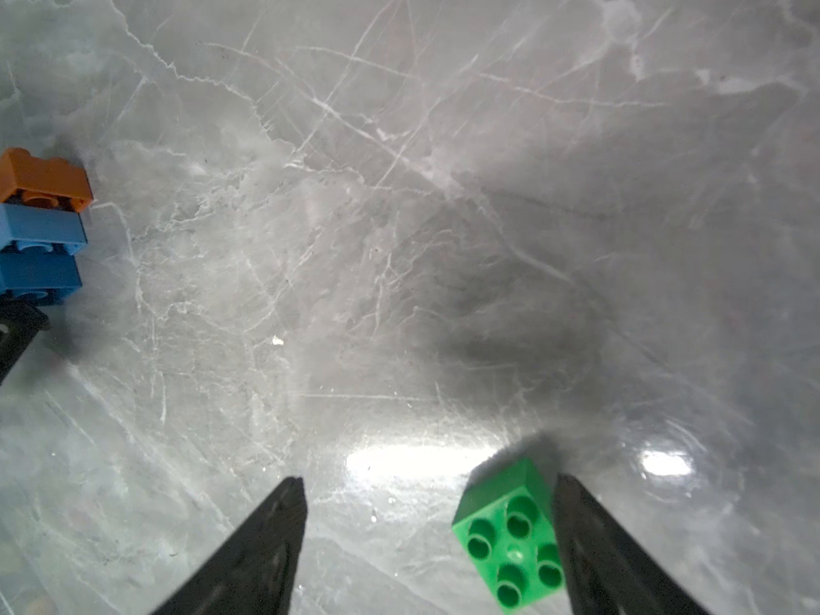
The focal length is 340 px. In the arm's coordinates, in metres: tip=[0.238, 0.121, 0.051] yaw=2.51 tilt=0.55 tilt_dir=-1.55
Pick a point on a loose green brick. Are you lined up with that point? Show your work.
Loose green brick: pixel (510, 532)
Where the gripper would land: (459, 433)
Error right in the picture ≈ 0.022 m
Error up in the picture ≈ -0.018 m
Picture right, in the arm's axes = (cos(yaw), sin(yaw)) = (cos(2.51), sin(2.51)) = (-0.807, 0.590)
Picture up, in the arm's axes = (-sin(yaw), cos(yaw)) = (-0.590, -0.807)
Move = error right * picture right + error up * picture up = 0.022 * (-0.807, 0.590) + (-0.018) * (-0.590, -0.807) = (-0.007, 0.028) m
Target = tip + move = (0.238, 0.121) + (-0.007, 0.028) = (0.231, 0.149) m
Length of the move = sqrt((-0.007)^2 + 0.028^2) = 0.029 m
Lined up (within 0.02 m)? 0.029 >= 0.02, so no
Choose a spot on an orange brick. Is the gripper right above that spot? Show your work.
Orange brick: pixel (35, 178)
Where the gripper would land: (459, 433)
Error right in the picture ≈ -0.227 m
Error up in the picture ≈ 0.107 m
Picture right, in the arm's axes = (cos(yaw), sin(yaw)) = (cos(2.51), sin(2.51)) = (-0.807, 0.590)
Picture up, in the arm's axes = (-sin(yaw), cos(yaw)) = (-0.590, -0.807)
Move = error right * picture right + error up * picture up = -0.227 * (-0.807, 0.590) + 0.107 * (-0.590, -0.807) = (0.120, -0.220) m
Target = tip + move = (0.238, 0.121) + (0.120, -0.220) = (0.358, -0.099) m
Length of the move = sqrt(0.120^2 + (-0.220)^2) = 0.251 m
Lined up (within 0.02 m)? 0.251 >= 0.02, so no
